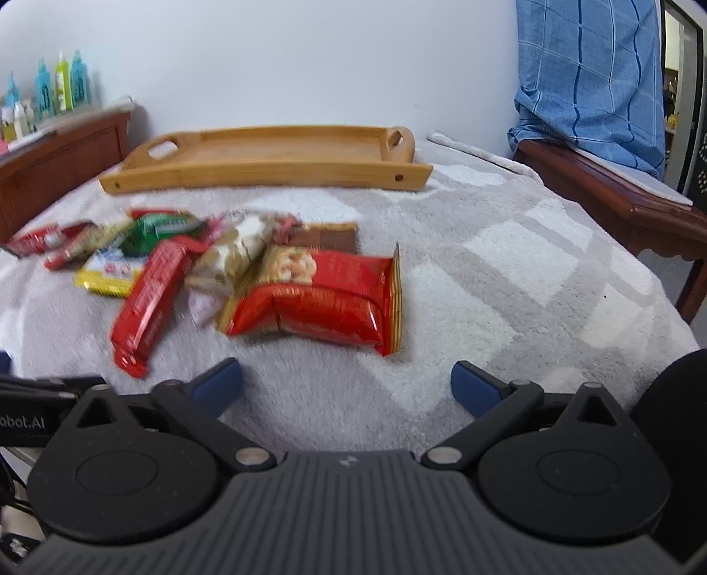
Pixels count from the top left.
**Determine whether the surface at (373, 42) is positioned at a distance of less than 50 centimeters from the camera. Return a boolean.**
False

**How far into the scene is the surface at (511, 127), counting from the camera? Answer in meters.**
0.679 meters

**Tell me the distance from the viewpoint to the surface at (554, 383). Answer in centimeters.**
14.4 centimeters

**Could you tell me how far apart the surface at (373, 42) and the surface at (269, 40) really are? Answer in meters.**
0.236 meters

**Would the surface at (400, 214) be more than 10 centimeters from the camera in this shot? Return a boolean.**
True

